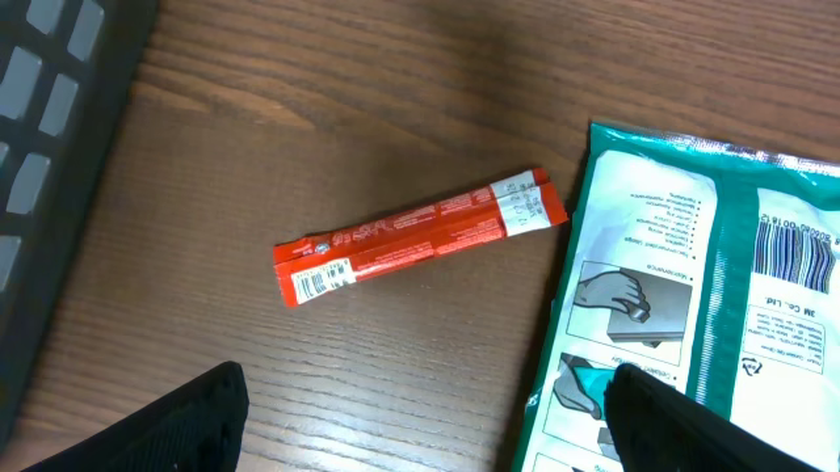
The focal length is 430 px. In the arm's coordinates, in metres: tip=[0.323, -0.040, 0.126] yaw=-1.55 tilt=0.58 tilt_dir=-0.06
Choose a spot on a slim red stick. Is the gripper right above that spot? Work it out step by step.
Slim red stick: at (420, 236)
Spot straight below the gripper: (407, 329)
Gap right in the picture ≈ 0.006 m
Gap up in the picture ≈ 0.050 m
Picture right, in the arm's axes = (cos(yaw), sin(yaw)) = (cos(-1.55), sin(-1.55)) = (0.021, -1.000)
Picture up, in the arm's axes = (-sin(yaw), cos(yaw)) = (1.000, 0.021)
Move = gap right × picture right + gap up × picture up = 0.006 × (0.021, -1.000) + 0.050 × (1.000, 0.021) = (0.050, -0.005) m
New position = tip + move = (0.323, -0.040) + (0.050, -0.005) = (0.373, -0.045) m
Distance to move = √(0.050² + (-0.005)²) = 0.050 m
Lined up (within 0.02 m)? 0.050 ≥ 0.02, so no
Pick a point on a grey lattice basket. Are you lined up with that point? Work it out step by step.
Grey lattice basket: at (38, 91)
Spot straight below the gripper: (407, 329)
Gap right in the picture ≈ -0.154 m
Gap up in the picture ≈ 0.101 m
Picture right, in the arm's axes = (cos(yaw), sin(yaw)) = (cos(-1.55), sin(-1.55)) = (0.021, -1.000)
Picture up, in the arm's axes = (-sin(yaw), cos(yaw)) = (1.000, 0.021)
Move = gap right × picture right + gap up × picture up = -0.154 × (0.021, -1.000) + 0.101 × (1.000, 0.021) = (0.098, 0.156) m
New position = tip + move = (0.323, -0.040) + (0.098, 0.156) = (0.421, 0.116) m
Distance to move = √(0.098² + 0.156²) = 0.184 m
Lined up (within 0.02 m)? 0.184 ≥ 0.02, so no
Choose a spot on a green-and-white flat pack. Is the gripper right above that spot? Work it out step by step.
Green-and-white flat pack: at (694, 302)
Spot straight below the gripper: (407, 329)
Gap right in the picture ≈ 0.133 m
Gap up in the picture ≈ 0.016 m
Picture right, in the arm's axes = (cos(yaw), sin(yaw)) = (cos(-1.55), sin(-1.55)) = (0.021, -1.000)
Picture up, in the arm's axes = (-sin(yaw), cos(yaw)) = (1.000, 0.021)
Move = gap right × picture right + gap up × picture up = 0.133 × (0.021, -1.000) + 0.016 × (1.000, 0.021) = (0.019, -0.133) m
New position = tip + move = (0.323, -0.040) + (0.019, -0.133) = (0.342, -0.173) m
Distance to move = √(0.019² + (-0.133)²) = 0.134 m
Lined up (within 0.02 m)? 0.134 ≥ 0.02, so no
